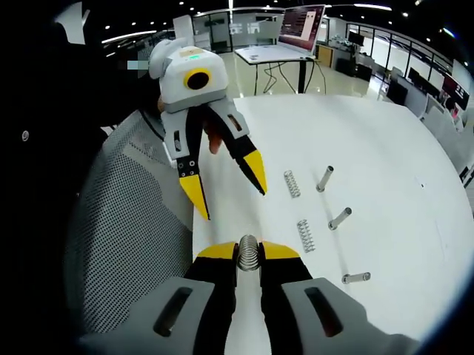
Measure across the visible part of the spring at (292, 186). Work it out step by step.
True size ≈ 5.2 cm
Edges: (286, 170), (297, 197)
Size in pixels = √((297 - 286)² + (197 - 170)²) = 29 px
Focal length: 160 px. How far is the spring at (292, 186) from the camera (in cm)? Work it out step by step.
Depth = focal length × true size / size in pixels = 160 × 5.2 / 29 = 28.7 cm
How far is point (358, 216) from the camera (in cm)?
21.6
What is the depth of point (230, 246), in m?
0.10
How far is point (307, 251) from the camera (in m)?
0.20
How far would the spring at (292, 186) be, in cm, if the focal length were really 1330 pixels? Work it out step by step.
Depth = focal length × true size / size in pixels = 1330 × 5.2 / 29 = 238.5 cm
